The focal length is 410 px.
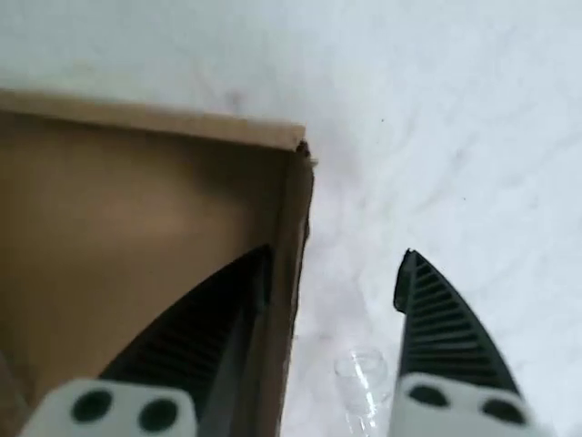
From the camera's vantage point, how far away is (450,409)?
0.073 metres

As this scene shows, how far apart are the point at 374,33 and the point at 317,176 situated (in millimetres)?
53

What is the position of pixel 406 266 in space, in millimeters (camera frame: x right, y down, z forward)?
(33, 14, 124)

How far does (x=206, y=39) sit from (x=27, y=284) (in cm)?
11.3

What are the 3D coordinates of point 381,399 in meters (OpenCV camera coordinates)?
(0.034, 0.074, 0.169)

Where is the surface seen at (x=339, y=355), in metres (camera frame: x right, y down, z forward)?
(0.017, 0.055, 0.166)

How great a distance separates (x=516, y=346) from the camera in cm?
16.9

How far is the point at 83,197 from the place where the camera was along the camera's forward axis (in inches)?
5.75

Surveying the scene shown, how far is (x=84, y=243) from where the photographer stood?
0.497 feet

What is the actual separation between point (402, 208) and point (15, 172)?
13.8 cm

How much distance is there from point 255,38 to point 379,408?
15.0cm

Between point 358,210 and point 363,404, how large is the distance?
82 mm

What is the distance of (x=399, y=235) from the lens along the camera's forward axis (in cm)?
15.4

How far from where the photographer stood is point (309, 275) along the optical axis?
158 mm

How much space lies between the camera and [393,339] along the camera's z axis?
0.541ft

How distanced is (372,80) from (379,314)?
8.9 centimetres

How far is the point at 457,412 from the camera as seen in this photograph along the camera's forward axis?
7.2 centimetres

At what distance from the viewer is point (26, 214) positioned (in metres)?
0.147
